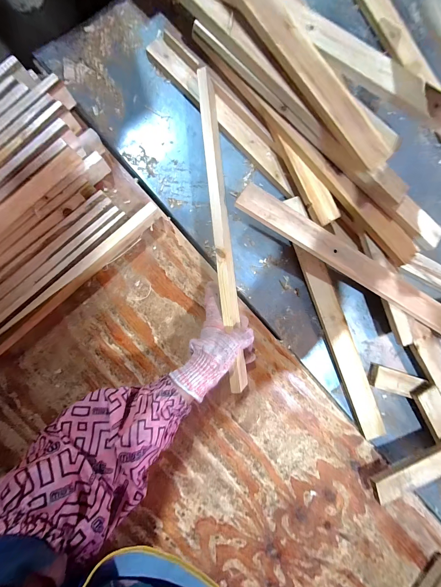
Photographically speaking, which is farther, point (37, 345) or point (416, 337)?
point (416, 337)

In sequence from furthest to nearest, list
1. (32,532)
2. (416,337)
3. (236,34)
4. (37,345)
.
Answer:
(416,337) → (37,345) → (236,34) → (32,532)

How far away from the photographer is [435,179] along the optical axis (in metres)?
0.492

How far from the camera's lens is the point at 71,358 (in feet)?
1.333

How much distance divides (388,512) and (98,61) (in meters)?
0.926

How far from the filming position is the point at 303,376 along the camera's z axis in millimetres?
437

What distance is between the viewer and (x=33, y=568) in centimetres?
18.9

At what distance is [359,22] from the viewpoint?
463mm

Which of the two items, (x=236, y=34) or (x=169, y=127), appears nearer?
(x=236, y=34)

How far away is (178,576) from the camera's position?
23.0 centimetres

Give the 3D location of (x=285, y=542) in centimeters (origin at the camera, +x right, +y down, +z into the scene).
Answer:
(11.3, 43.1, 43.3)

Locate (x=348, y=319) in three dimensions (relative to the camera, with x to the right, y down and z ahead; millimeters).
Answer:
(240, 50, 469)

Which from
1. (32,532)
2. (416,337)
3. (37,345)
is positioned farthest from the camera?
(416,337)

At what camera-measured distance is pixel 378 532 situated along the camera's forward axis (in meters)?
0.444

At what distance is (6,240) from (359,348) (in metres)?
0.605

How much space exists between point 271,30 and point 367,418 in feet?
2.018

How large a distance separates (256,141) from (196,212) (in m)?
0.160

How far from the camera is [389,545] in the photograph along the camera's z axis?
0.447 meters

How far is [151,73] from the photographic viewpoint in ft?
1.398

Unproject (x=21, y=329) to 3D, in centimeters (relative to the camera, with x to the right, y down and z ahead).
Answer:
(-30.4, 5.4, 38.1)

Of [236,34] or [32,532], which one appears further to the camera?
[236,34]

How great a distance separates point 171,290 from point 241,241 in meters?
0.148

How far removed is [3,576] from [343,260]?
47.5 cm
